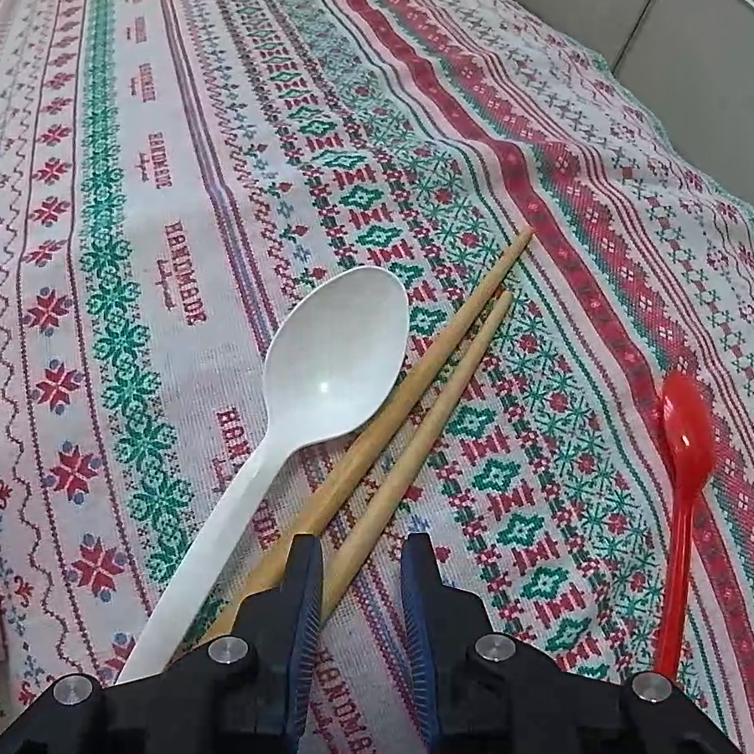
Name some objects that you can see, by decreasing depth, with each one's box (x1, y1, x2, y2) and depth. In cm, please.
- red plastic spoon: [654, 371, 715, 679]; 16.0 cm
- white plastic spoon: [117, 266, 409, 682]; 14.3 cm

